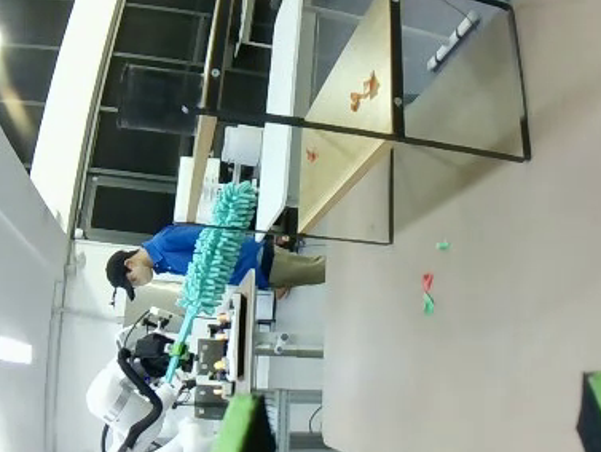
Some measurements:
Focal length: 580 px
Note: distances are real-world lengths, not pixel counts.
distance point (362, 269) and point (34, 42)
Answer: Straight line: 5.20 m.
distance from camera to point (96, 243)?
Answer: Close to 5.09 m.
Please tell me the depth of point (40, 120) as seen from the camera.
Answer: Close to 5.02 m.
